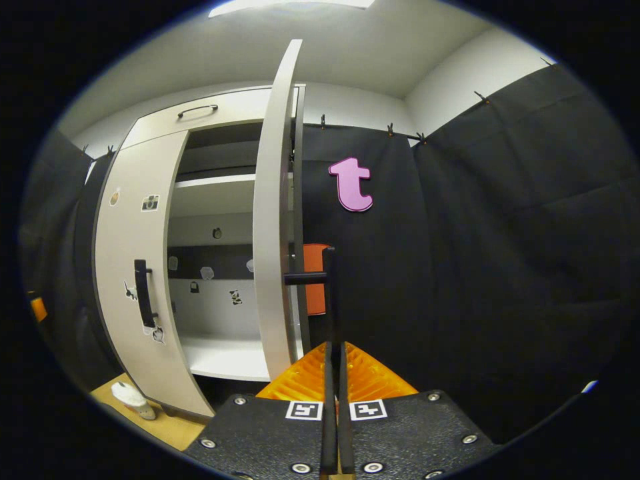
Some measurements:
* **d(the surface at (174, 130), the surface at (214, 258)):** 0.429 m
* **depth at the surface at (157, 257):** 0.237 m
* **the surface at (174, 130) camera distance:** 0.249 m
* **the surface at (371, 239) farther than the surface at (269, 261) by:** 0.698 m
* **real distance the surface at (373, 180) to the surface at (156, 288):** 0.863 m
* **closest to lens, the surface at (214, 258) or the surface at (156, 288):** the surface at (156, 288)
* **measured distance the surface at (269, 261) to the surface at (157, 257):** 0.232 m
* **the surface at (373, 180) distance from lens:** 0.862 m
